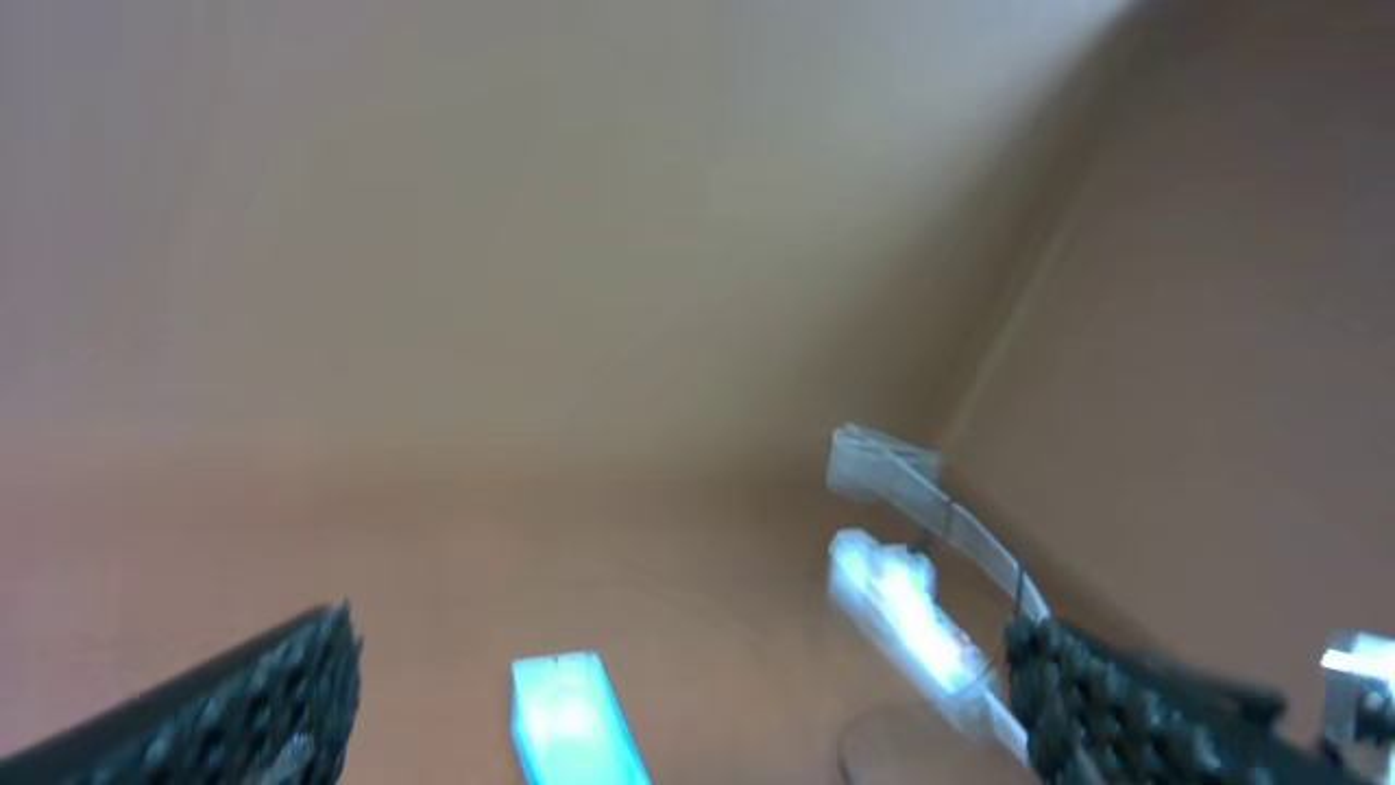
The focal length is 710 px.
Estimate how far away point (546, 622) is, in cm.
58.0
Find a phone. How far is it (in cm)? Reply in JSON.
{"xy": [572, 716], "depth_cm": 49.7}
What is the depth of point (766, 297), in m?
0.815
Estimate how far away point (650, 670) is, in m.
0.568
